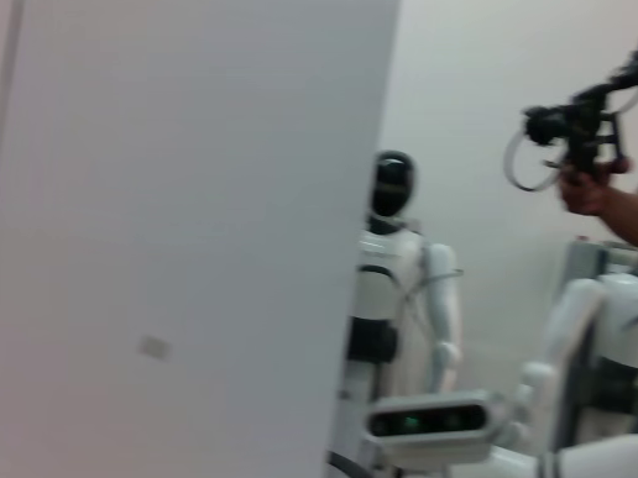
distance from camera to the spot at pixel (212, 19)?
Around 80 cm.
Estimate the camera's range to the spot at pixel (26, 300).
Around 79 cm.
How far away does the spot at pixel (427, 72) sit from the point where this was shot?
Around 287 cm.
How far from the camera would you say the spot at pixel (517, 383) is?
Around 298 cm.
